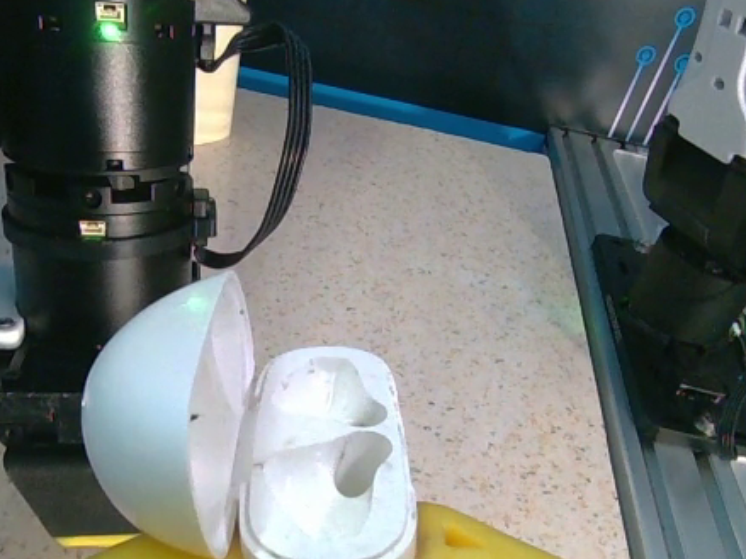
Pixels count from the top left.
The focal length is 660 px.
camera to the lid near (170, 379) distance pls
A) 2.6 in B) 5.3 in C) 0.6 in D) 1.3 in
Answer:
A)
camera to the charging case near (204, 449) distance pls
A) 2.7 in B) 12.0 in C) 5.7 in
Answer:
A)
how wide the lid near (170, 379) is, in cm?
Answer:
1.9 cm
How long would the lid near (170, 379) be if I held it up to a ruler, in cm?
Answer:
2.9 cm
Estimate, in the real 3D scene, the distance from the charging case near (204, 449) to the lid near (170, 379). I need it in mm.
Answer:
8 mm
